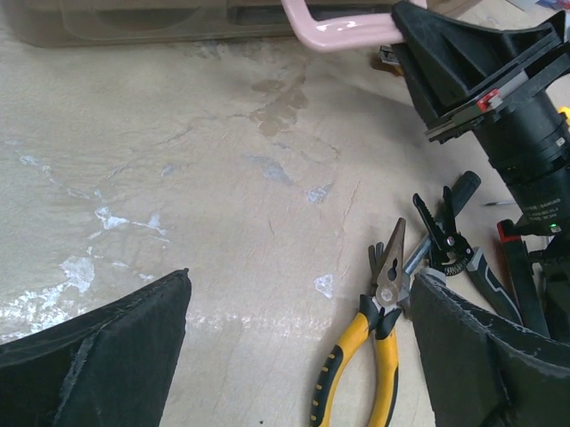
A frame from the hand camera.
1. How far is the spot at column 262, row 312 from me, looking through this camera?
0.254 meters or so.
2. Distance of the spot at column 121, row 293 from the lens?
The spot at column 121, row 293 sits about 0.228 meters away.
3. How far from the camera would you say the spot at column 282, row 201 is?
About 0.284 meters from the camera.
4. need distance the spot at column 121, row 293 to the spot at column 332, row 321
Estimated: 0.138 meters.
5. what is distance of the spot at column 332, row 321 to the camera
The camera is 0.270 meters from the spot at column 332, row 321.
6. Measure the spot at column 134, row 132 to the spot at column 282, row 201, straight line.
Around 0.109 meters, point to point.
